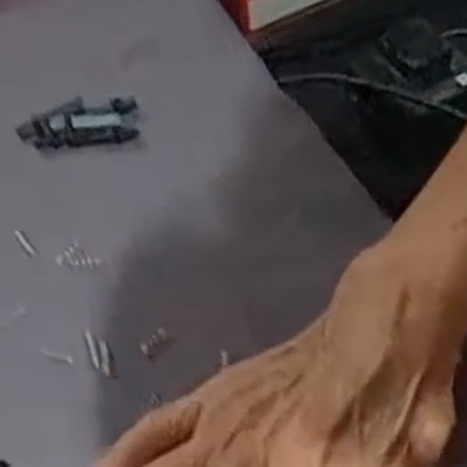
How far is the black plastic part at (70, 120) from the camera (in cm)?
42.2
